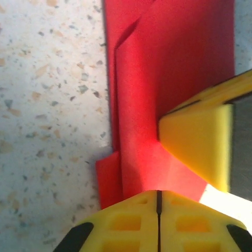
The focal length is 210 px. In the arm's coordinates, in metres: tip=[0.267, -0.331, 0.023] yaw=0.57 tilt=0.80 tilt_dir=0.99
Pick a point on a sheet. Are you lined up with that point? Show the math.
Sheet: at (167, 78)
Where the gripper would land if lowered straight down: (144, 192)
Offset right in the image ≈ 0.015 m
Offset up in the image ≈ 0.055 m
Image right, in the arm's axes = (cos(yaw), sin(yaw)) = (cos(0.57), sin(0.57)) = (0.842, 0.540)
Image up, in the arm's axes = (-sin(yaw), cos(yaw)) = (-0.540, 0.842)
Move = offset right × image right + offset up × image up = 0.015 × (0.842, 0.540) + 0.055 × (-0.540, 0.842) = (-0.017, 0.054) m
Target = tip + move = (0.267, -0.331) + (-0.017, 0.054) = (0.250, -0.277) m
Distance to move = √((-0.017)² + 0.054²) = 0.057 m
Lined up (within 0.02 m)? 0.057 ≥ 0.02, so no
